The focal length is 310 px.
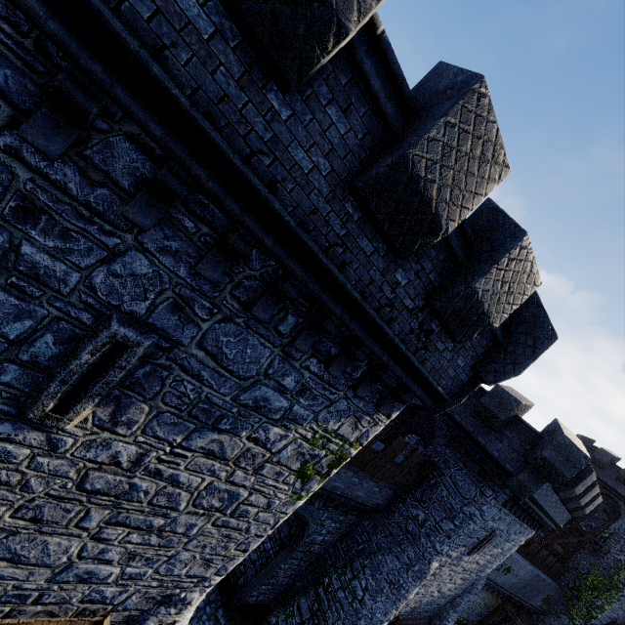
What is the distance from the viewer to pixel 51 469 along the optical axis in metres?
4.76

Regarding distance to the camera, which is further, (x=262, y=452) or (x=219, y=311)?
(x=262, y=452)

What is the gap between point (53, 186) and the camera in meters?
3.27

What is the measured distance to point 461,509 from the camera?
560 inches

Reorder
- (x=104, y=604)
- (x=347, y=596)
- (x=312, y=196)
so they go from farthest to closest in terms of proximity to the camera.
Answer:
(x=347, y=596)
(x=104, y=604)
(x=312, y=196)

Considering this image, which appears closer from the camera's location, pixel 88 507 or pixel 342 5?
pixel 342 5

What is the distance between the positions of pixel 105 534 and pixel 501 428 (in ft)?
50.8

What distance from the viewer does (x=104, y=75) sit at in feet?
8.97

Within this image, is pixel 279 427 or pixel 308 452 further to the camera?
pixel 308 452

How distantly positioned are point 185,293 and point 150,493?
13.4 ft

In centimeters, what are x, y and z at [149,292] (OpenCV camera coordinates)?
(-215, -26, 412)

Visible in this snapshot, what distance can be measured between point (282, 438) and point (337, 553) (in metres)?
14.2

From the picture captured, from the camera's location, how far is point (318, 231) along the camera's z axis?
4.11 metres

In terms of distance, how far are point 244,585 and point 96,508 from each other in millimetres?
14598

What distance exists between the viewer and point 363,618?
45.7ft

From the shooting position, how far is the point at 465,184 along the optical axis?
4.00 meters

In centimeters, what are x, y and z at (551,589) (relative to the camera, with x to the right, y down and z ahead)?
(2088, 2421, 2733)

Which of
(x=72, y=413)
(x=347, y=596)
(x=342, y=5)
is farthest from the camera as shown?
(x=347, y=596)

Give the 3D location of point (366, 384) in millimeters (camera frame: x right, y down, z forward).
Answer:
(1121, 1485, 6465)

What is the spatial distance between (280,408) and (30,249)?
4.40m

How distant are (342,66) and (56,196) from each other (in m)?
3.34

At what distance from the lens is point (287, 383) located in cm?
579

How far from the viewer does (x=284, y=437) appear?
21.2ft
